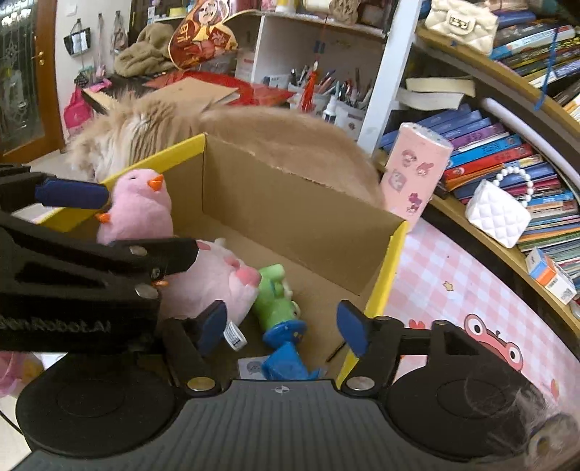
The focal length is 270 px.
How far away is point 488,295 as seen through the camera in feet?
1.113

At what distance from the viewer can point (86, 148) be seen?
1.070ft

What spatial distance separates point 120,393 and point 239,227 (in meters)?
0.293

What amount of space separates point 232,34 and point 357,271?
0.697m

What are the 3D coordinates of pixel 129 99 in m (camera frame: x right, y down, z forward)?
(-0.230, -0.216, 0.326)

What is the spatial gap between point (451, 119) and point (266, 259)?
1.462 ft

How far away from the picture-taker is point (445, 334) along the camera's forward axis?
0.243 feet

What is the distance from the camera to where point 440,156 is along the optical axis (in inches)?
12.28

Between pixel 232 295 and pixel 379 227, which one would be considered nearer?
pixel 232 295

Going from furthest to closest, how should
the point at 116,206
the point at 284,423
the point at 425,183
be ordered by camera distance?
the point at 425,183 → the point at 116,206 → the point at 284,423

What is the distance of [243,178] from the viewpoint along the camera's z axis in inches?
11.26

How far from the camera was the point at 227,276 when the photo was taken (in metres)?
0.193

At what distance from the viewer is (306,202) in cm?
26.3

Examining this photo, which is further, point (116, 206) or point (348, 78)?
point (348, 78)

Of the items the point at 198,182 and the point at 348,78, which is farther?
the point at 348,78

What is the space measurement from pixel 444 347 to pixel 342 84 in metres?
0.766

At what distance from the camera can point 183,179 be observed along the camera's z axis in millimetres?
283

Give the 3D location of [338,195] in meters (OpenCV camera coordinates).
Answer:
(0.054, -0.041, 0.243)

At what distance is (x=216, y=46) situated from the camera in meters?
0.617

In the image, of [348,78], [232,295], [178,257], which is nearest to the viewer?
[178,257]

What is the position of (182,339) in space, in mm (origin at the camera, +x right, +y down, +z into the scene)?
(-30, 30, 76)

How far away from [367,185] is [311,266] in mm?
156

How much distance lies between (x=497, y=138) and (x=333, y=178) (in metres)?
0.352
